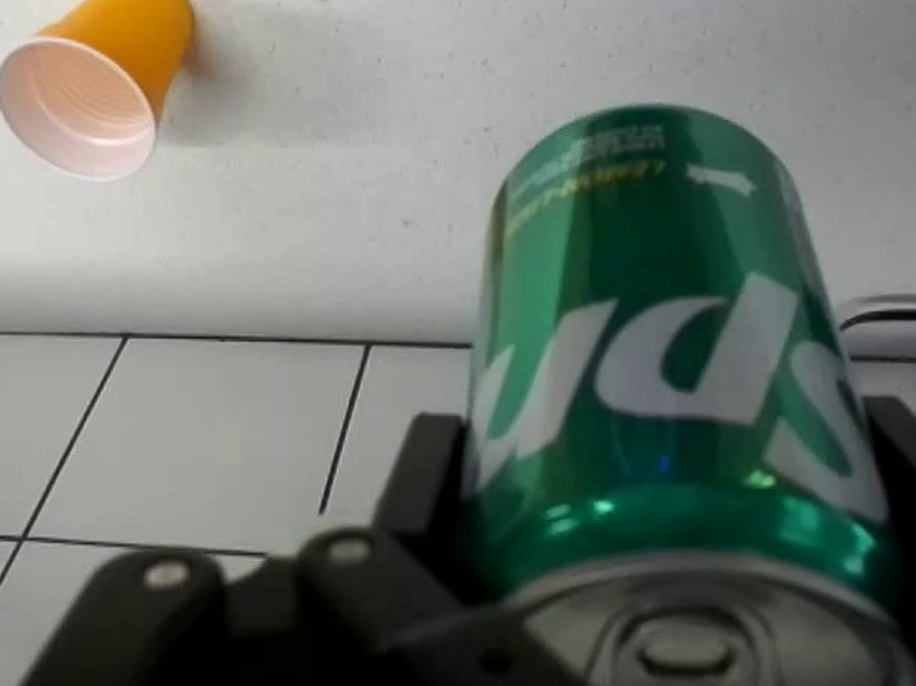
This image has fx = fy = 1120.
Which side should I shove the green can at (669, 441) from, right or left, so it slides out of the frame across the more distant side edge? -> right
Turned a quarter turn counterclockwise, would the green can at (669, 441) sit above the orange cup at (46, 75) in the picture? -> yes
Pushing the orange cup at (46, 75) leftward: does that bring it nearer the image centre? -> no
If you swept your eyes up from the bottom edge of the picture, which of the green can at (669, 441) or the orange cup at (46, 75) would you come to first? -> the green can
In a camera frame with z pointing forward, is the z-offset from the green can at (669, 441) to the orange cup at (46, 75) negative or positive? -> positive
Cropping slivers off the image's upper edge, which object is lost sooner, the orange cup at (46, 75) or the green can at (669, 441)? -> the orange cup
